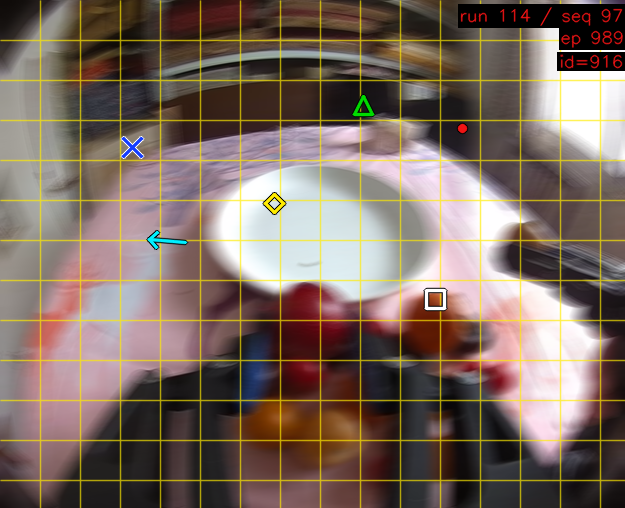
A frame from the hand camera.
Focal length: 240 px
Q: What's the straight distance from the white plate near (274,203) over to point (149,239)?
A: 186 mm.
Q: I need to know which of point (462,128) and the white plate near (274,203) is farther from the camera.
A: Point (462,128).
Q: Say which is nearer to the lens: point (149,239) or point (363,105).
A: Point (149,239).
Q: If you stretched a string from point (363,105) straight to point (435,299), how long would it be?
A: 1235 mm.
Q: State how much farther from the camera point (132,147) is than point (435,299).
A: 749 mm.
